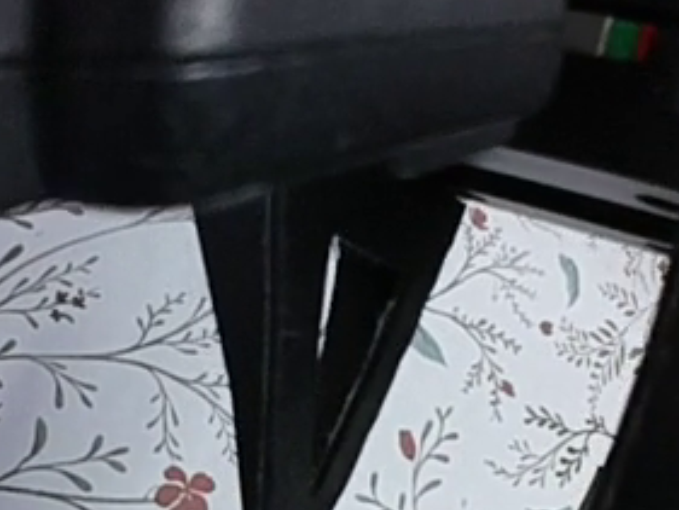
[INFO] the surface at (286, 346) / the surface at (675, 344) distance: 60 mm
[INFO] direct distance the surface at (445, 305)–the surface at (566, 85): 232 mm
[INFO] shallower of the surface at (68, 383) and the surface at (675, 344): the surface at (675, 344)
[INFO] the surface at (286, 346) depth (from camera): 126 mm
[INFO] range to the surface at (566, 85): 96 mm
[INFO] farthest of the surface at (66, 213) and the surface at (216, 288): the surface at (66, 213)
